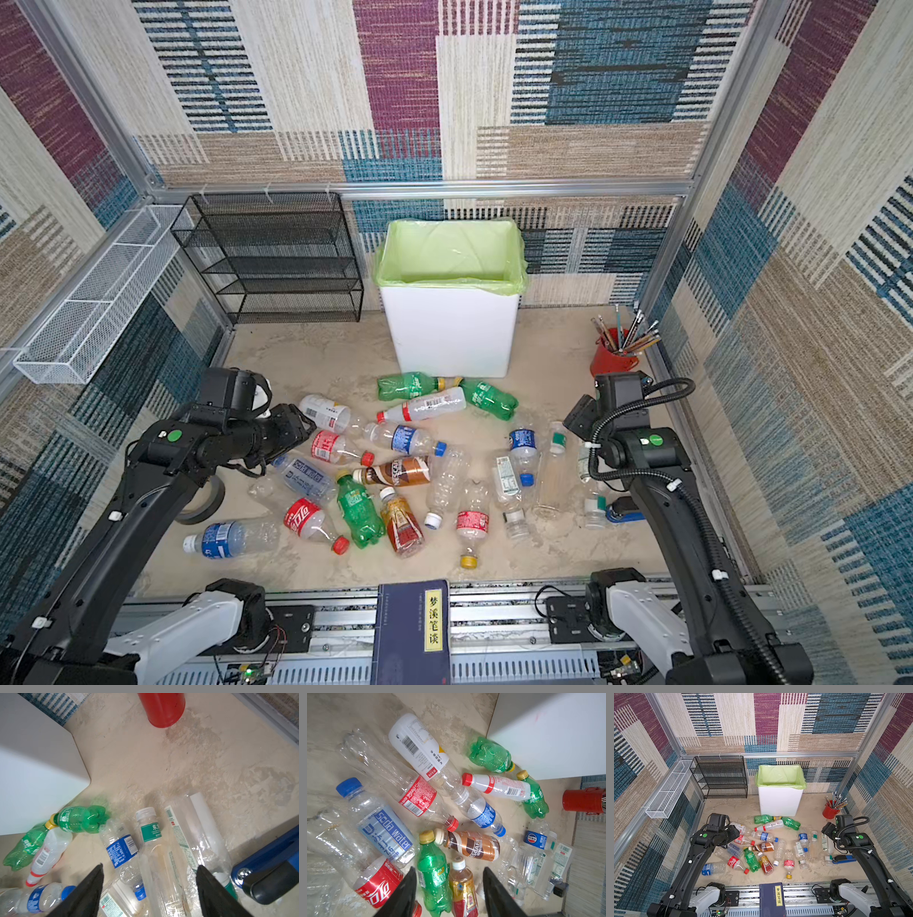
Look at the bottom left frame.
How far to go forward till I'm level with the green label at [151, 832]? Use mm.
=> 123 mm
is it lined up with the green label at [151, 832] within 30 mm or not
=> Nope
